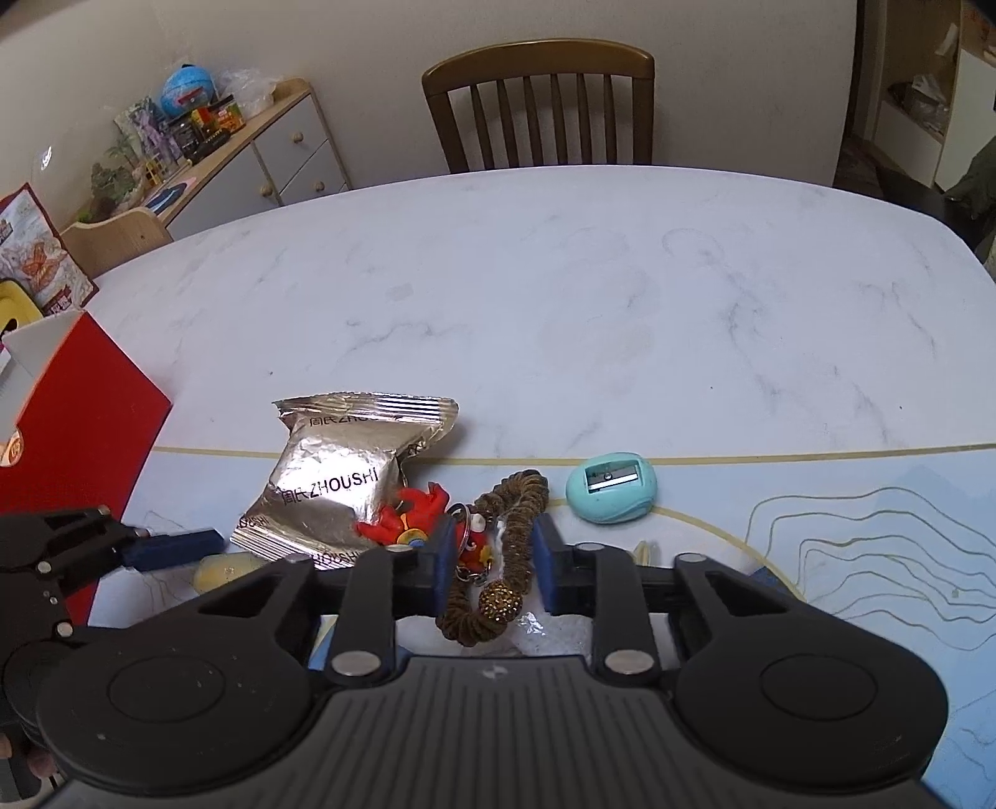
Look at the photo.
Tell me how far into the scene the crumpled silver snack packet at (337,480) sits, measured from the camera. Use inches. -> 7.4 inches.
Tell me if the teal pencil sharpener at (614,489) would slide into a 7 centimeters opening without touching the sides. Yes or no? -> Yes.
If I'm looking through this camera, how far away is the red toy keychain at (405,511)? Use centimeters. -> 18.1 centimeters.
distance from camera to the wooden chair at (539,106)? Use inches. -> 30.9 inches.
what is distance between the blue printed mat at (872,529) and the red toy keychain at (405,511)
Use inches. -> 8.5 inches.
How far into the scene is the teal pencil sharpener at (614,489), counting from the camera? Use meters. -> 0.181 meters.
